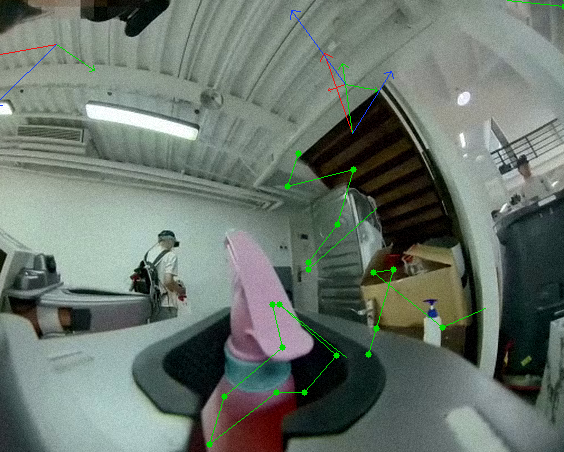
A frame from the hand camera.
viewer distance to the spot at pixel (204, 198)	8.6 ft
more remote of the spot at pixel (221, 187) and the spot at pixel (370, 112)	the spot at pixel (221, 187)
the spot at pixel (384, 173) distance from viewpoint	6.5 ft
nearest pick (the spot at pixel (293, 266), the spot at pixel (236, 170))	the spot at pixel (236, 170)
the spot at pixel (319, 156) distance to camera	6.9 ft
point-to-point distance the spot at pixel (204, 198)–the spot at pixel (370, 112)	8.5 ft
